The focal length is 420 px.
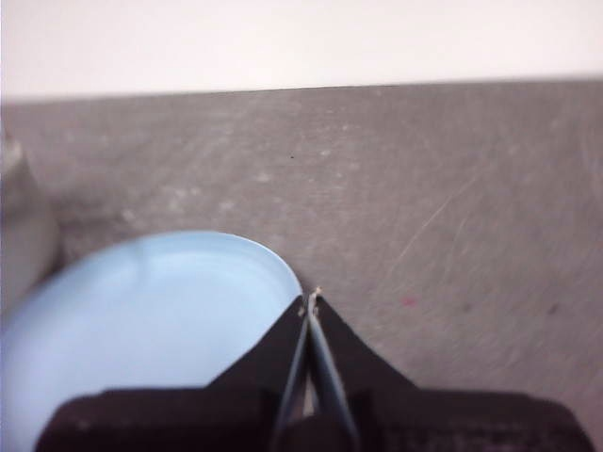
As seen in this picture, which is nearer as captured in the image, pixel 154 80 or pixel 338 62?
pixel 338 62

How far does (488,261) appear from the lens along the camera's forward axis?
0.323 metres

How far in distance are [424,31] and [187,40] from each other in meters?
0.405

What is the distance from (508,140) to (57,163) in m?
0.572

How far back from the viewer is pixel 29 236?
0.975 ft

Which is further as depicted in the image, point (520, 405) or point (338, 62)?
point (338, 62)

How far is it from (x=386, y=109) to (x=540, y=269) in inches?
14.68

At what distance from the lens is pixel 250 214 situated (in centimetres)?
41.6

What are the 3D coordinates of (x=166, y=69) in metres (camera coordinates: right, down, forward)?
(-0.265, -0.289, 0.792)

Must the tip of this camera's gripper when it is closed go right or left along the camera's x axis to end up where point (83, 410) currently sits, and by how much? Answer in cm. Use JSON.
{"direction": "left", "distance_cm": 2.8}

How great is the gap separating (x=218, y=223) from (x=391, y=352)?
0.216m

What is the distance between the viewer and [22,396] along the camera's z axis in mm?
258

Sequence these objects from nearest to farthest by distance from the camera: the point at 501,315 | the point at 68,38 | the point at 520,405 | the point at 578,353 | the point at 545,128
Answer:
the point at 520,405
the point at 578,353
the point at 501,315
the point at 545,128
the point at 68,38

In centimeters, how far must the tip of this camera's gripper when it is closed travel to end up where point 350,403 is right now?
6.3

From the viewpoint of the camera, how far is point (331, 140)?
0.546 m

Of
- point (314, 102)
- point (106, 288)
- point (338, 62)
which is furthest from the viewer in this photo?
point (338, 62)

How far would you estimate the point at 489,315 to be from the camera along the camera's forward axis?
0.280 metres

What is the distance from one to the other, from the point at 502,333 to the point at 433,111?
40.0 cm

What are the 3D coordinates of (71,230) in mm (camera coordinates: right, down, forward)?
(-236, 5, 423)

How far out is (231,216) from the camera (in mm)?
416

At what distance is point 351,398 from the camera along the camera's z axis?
7.1 centimetres

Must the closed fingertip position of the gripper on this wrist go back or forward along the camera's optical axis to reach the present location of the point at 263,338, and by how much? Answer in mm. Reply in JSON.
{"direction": "back", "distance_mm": 35}

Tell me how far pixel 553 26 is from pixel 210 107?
1.793 ft

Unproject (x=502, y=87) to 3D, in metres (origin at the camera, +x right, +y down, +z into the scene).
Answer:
(0.294, -0.210, 0.649)

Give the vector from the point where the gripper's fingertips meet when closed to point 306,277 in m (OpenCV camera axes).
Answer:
(-0.002, 0.015, 0.198)

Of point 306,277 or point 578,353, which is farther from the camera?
point 306,277

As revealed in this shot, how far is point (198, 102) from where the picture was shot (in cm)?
74.5
